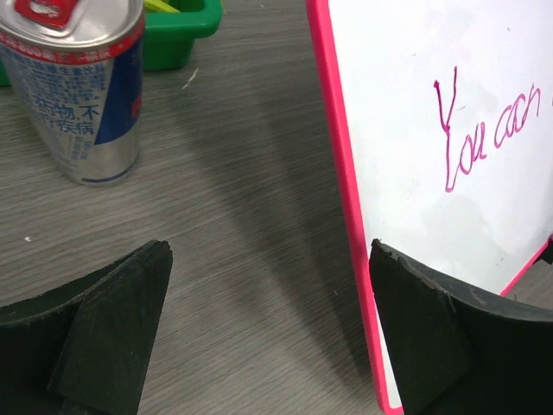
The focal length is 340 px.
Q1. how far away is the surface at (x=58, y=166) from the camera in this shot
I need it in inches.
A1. 8 inches

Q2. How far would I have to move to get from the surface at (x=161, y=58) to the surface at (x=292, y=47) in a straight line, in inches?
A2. 5 inches

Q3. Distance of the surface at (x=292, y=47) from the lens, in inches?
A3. 12 inches

